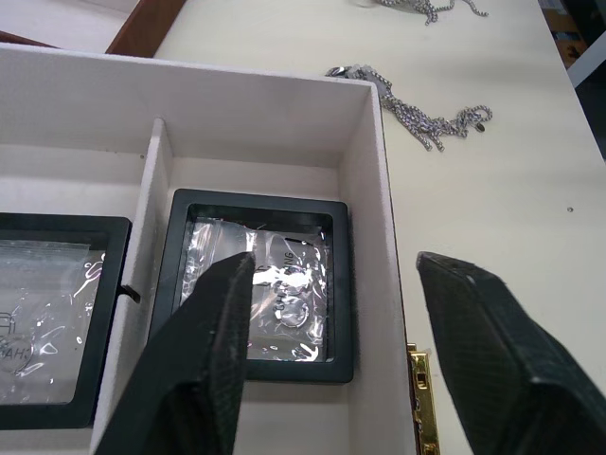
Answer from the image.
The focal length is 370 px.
depth reading for pixel (26, 284) (metres): 0.126
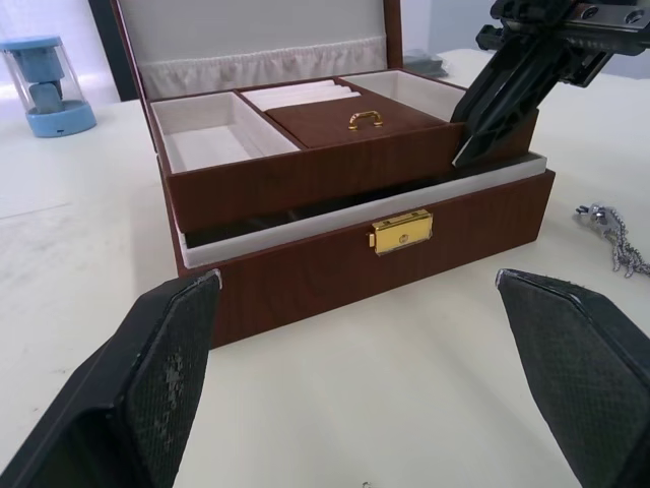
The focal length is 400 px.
depth reading for pixel (21, 395) (metres): 0.188
